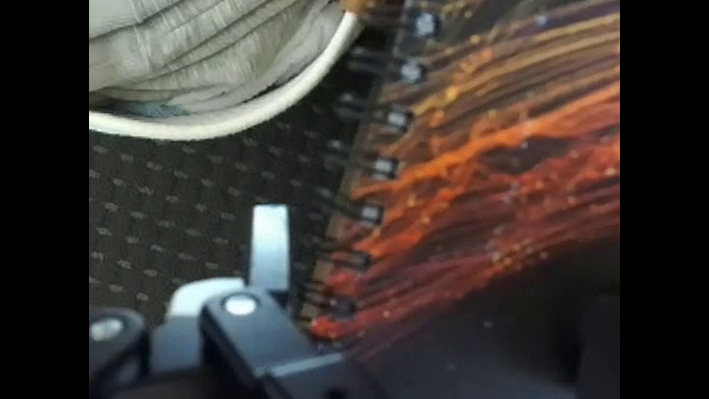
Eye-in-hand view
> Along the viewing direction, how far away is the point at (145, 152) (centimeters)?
78.7 centimetres
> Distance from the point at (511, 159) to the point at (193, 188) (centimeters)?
66.4 centimetres
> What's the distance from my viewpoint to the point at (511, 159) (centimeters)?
14.0 centimetres
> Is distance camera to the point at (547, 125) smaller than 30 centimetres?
yes
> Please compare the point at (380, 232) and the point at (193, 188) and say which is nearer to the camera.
the point at (380, 232)
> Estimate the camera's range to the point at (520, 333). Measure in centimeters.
14.2 centimetres
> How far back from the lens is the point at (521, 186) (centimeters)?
14.0 centimetres
